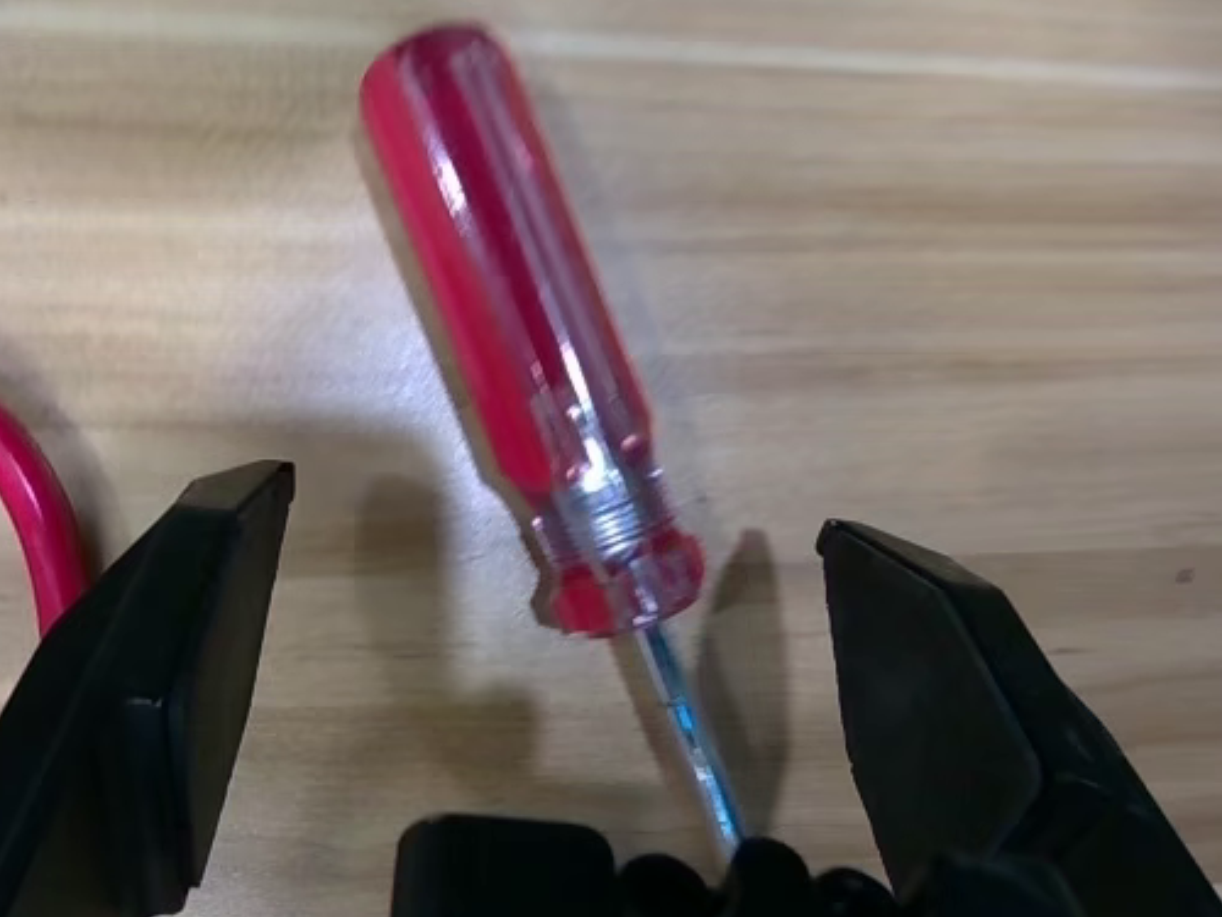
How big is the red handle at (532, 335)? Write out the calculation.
Physical span ≈ 8.3 cm
Endpoints: (415, 34), (645, 624)
Apparent span = √((645 - 415)² + (624 - 34)²) = 633 px
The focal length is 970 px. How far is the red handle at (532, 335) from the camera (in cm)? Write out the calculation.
Distance from the camera = focal length × physical span / apparent span = 970 × 8.3 / 633 = 12.7 cm
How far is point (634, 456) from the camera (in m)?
0.127
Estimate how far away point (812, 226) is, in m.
0.145
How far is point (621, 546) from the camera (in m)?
0.126
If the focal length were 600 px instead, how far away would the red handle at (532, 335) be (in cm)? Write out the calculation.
Distance from the camera = focal length × physical span / apparent span = 600 × 8.3 / 633 = 7.9 cm
